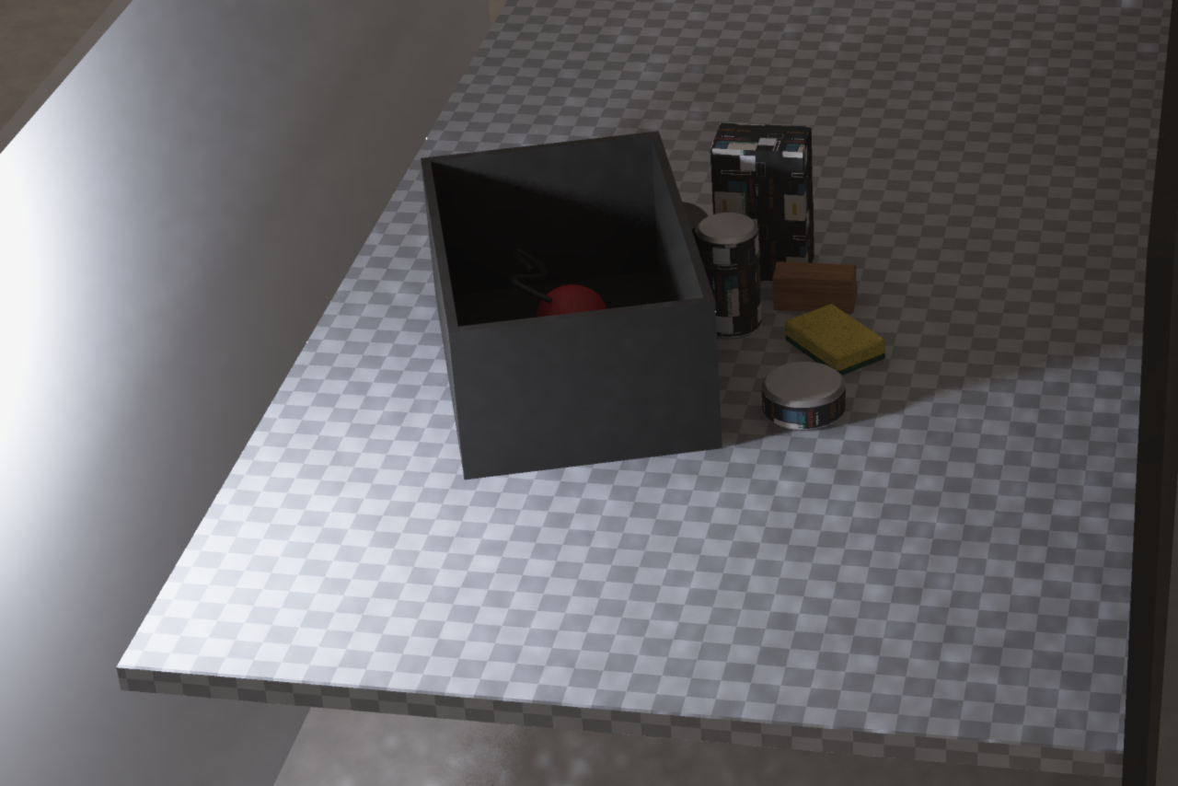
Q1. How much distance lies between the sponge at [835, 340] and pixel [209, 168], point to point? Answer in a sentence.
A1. In the real scene, the sponge at [835, 340] and pixel [209, 168] are separated by 0.73 m, point to point.

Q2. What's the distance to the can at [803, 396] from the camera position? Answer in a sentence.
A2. Seen from the camera, the can at [803, 396] lies at a depth of 2.77 m.

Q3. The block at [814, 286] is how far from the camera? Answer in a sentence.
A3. The estimated depth of the block at [814, 286] from the camera is 2.96 m.

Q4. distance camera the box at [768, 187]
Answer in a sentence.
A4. The distance from the camera to the box at [768, 187] is 2.98 m.

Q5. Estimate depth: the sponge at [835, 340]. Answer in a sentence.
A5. The camera is separated from the sponge at [835, 340] by 2.88 m.

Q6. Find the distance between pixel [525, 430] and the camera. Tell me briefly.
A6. Along the camera's viewing axis, pixel [525, 430] is 2.72 m out.

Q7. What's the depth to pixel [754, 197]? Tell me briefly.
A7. From the lens, pixel [754, 197] is about 2.99 m away.

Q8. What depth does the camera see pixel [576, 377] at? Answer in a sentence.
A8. In this image, the depth of pixel [576, 377] is roughly 2.70 m.

